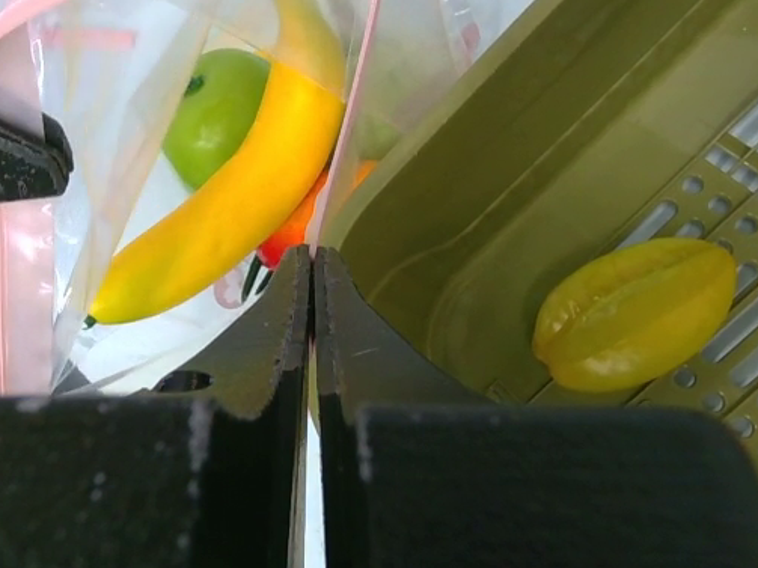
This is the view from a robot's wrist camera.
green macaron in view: False.
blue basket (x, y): No blue basket in this image.
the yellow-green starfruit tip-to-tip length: 100 mm.
